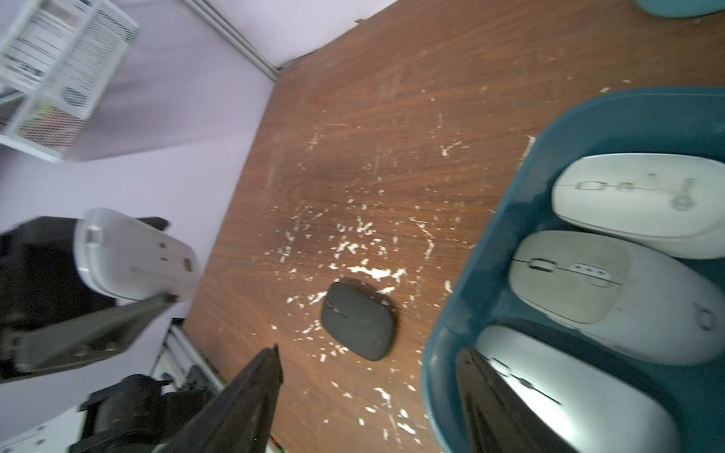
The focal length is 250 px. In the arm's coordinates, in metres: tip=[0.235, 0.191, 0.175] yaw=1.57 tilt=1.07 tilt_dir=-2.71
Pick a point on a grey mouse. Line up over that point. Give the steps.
Grey mouse: at (356, 319)
Going straight down, the gripper lands at: (484, 362)
Error right in the picture ≈ -0.121 m
Error up in the picture ≈ 0.037 m
Picture right, in the arm's axes = (cos(yaw), sin(yaw)) = (cos(1.57), sin(1.57)) = (0.001, 1.000)
Picture up, in the arm's axes = (-sin(yaw), cos(yaw)) = (-1.000, 0.001)
Move = error right · picture right + error up · picture up = -0.121 · (0.001, 1.000) + 0.037 · (-1.000, 0.001) = (-0.037, -0.121) m
Goal = tip + move = (0.235, 0.191) + (-0.037, -0.121) = (0.198, 0.070) m
Distance to move = √((-0.037)² + (-0.121)²) = 0.127 m
Lined up to begin with (within 0.02 m)? 0.127 ≥ 0.02, so no
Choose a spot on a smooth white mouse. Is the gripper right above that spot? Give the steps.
Smooth white mouse: at (608, 287)
Going straight down, the gripper lands at: (484, 362)
Error right in the picture ≈ 0.088 m
Error up in the picture ≈ 0.040 m
Picture right, in the arm's axes = (cos(yaw), sin(yaw)) = (cos(1.57), sin(1.57)) = (0.001, 1.000)
Picture up, in the arm's axes = (-sin(yaw), cos(yaw)) = (-1.000, 0.001)
Move = error right · picture right + error up · picture up = 0.088 · (0.001, 1.000) + 0.040 · (-1.000, 0.001) = (-0.040, 0.088) m
Goal = tip + move = (0.235, 0.191) + (-0.040, 0.088) = (0.195, 0.279) m
Distance to move = √((-0.040)² + 0.088²) = 0.097 m
Lined up (within 0.02 m)? 0.097 ≥ 0.02, so no
